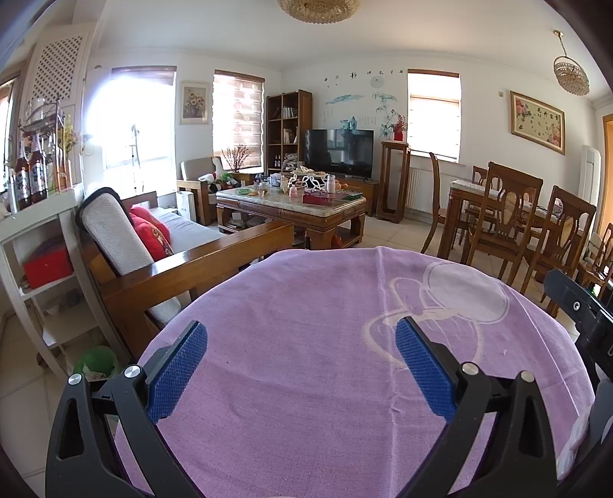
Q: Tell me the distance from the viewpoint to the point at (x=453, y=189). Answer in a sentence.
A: Along the camera's viewing axis, the point at (x=453, y=189) is 1.56 meters out.
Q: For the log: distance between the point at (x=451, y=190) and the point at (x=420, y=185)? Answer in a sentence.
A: In the real scene, the point at (x=451, y=190) and the point at (x=420, y=185) are separated by 1.66 meters, point to point.
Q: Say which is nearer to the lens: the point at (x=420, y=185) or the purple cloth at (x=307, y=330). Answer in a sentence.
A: The nearer to the camera, of the point at (x=420, y=185) and the purple cloth at (x=307, y=330), is the purple cloth at (x=307, y=330).
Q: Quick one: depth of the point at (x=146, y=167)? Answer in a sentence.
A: The distance between the lens and the point at (x=146, y=167) is 2.63 meters.
